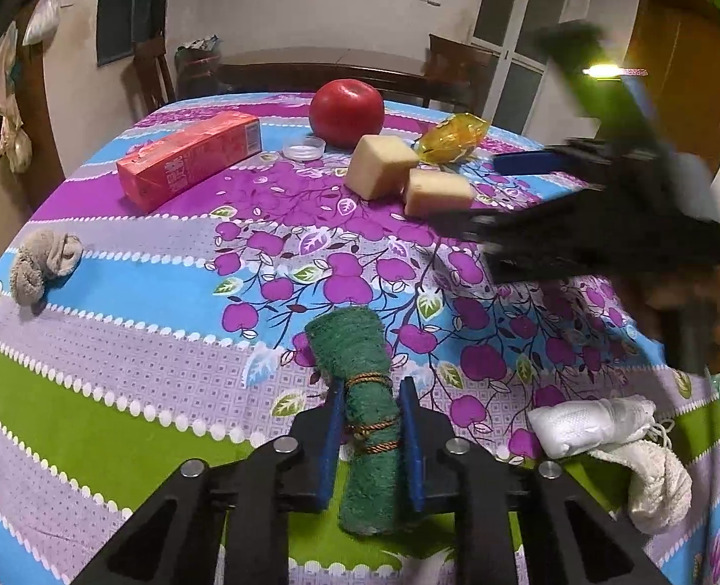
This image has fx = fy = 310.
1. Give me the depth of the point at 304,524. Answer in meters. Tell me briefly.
Relative to the camera, the point at 304,524 sits at a depth of 0.096 meters.
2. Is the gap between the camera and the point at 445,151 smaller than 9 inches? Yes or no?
No.
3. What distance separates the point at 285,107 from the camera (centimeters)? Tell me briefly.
The z-distance from the camera to the point at 285,107 is 40.3 centimeters.
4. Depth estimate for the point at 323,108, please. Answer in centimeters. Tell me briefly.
The camera sees the point at 323,108 at a depth of 26.6 centimeters.
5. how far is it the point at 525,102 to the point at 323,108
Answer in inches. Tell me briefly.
The Euclidean distance from the point at 525,102 to the point at 323,108 measures 93.8 inches.
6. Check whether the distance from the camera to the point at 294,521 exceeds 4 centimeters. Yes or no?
Yes.
